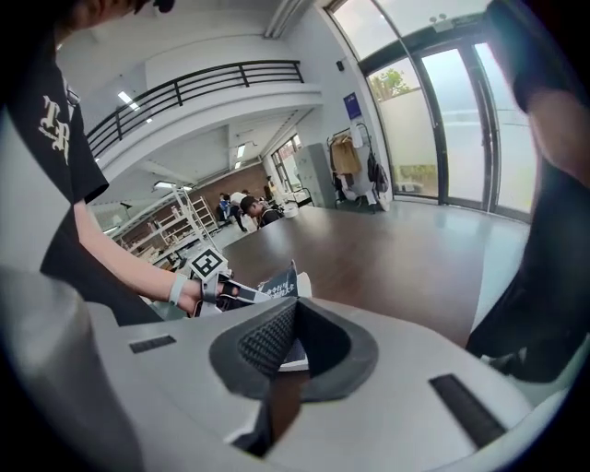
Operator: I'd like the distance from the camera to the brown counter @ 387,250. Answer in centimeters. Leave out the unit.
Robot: 44.0
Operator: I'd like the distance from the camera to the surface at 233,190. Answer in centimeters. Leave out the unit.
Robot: 508.3
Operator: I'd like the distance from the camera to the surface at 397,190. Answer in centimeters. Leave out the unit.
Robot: 245.9
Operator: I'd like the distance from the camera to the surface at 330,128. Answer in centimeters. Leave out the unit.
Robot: 269.4
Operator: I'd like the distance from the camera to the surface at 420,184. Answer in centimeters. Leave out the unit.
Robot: 197.3
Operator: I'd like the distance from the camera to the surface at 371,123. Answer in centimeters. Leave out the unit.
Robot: 185.2
